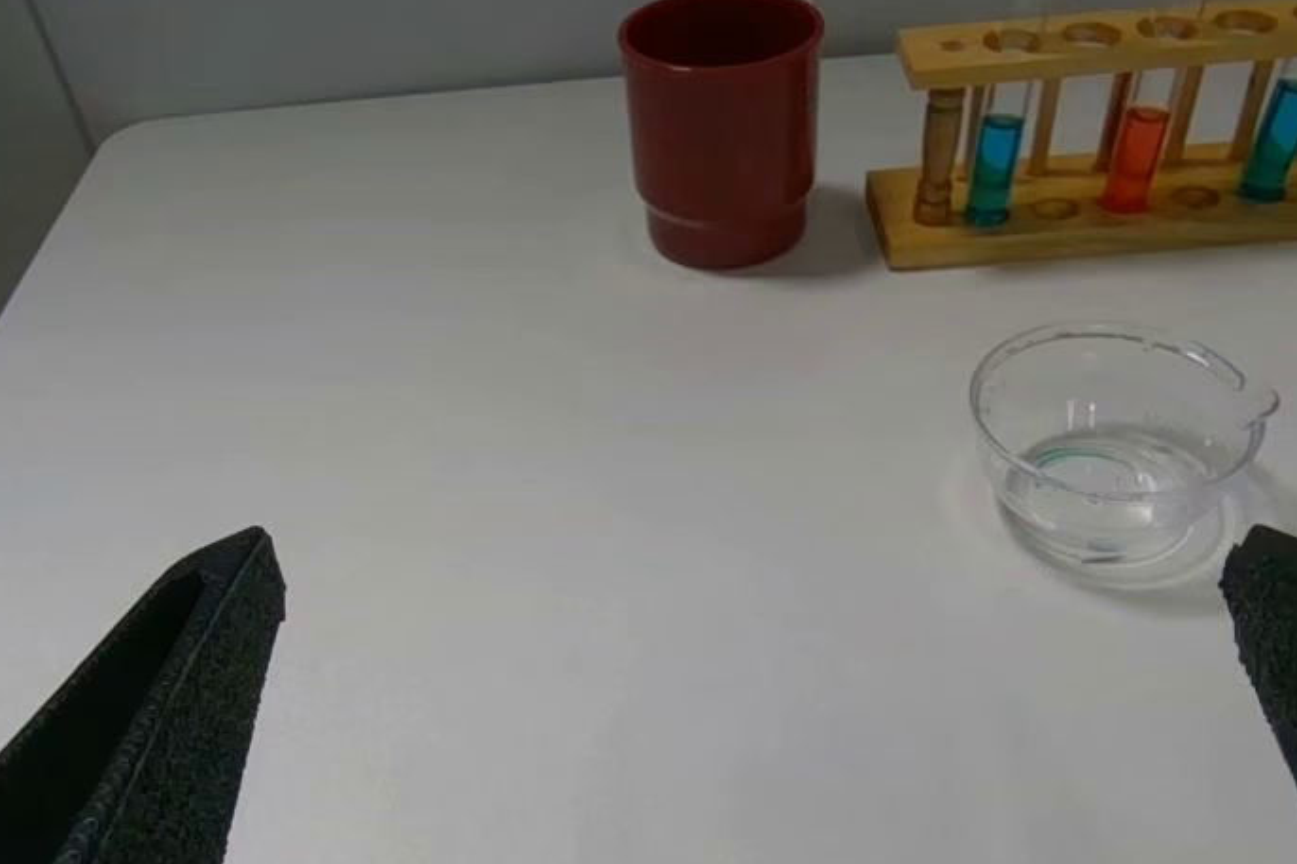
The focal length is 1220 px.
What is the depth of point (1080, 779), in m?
0.33
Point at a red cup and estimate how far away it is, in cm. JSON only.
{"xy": [743, 184], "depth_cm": 49.0}
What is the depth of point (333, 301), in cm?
52.5
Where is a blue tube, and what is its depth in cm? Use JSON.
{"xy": [1004, 127], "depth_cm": 48.6}
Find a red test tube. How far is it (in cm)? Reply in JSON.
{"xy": [1148, 118], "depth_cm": 48.3}
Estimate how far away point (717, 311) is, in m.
0.49
